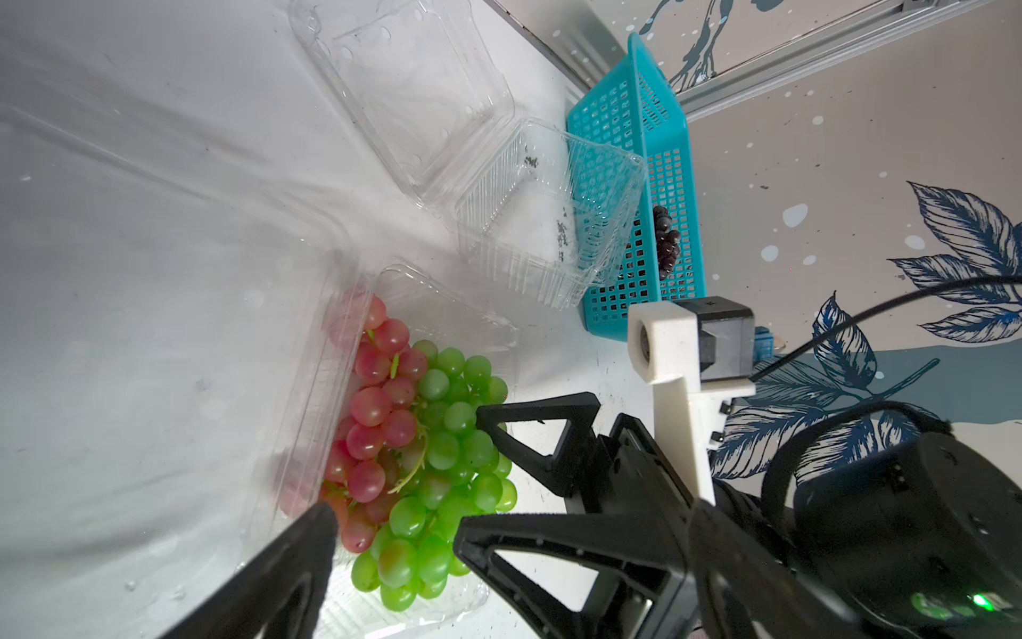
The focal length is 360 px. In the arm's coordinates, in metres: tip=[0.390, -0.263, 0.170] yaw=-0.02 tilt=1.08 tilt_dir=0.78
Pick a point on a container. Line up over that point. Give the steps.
Container: at (544, 214)
Going straight down, the gripper lands at: (276, 459)
Offset right in the picture ≈ 0.250 m
Offset up in the picture ≈ 0.223 m
Picture right, in the arm's axes = (cos(yaw), sin(yaw)) = (cos(-0.02), sin(-0.02)) = (1.000, -0.020)
Picture up, in the arm's axes = (-sin(yaw), cos(yaw)) = (0.020, 1.000)
Move = offset right × picture right + offset up × picture up = 0.250 × (1.000, -0.020) + 0.223 × (0.020, 1.000) = (0.254, 0.218) m
Target = tip + move = (0.390, -0.263) + (0.254, 0.218) = (0.644, -0.045) m
Distance to move = √(0.254² + 0.218²) = 0.335 m
Already lined up (within 0.02 m)? 0.335 ≥ 0.02, so no
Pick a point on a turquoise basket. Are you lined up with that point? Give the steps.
Turquoise basket: at (629, 114)
Going straight down, the gripper lands at: (276, 459)
Offset right in the picture ≈ 0.275 m
Offset up in the picture ≈ 0.315 m
Picture right, in the arm's axes = (cos(yaw), sin(yaw)) = (cos(-0.02), sin(-0.02)) = (1.000, -0.020)
Picture up, in the arm's axes = (-sin(yaw), cos(yaw)) = (0.020, 1.000)
Move = offset right × picture right + offset up × picture up = 0.275 × (1.000, -0.020) + 0.315 × (0.020, 1.000) = (0.281, 0.309) m
Target = tip + move = (0.390, -0.263) + (0.281, 0.309) = (0.671, 0.046) m
Distance to move = √(0.281² + 0.309²) = 0.418 m
Lined up (within 0.02 m)? 0.418 ≥ 0.02, so no
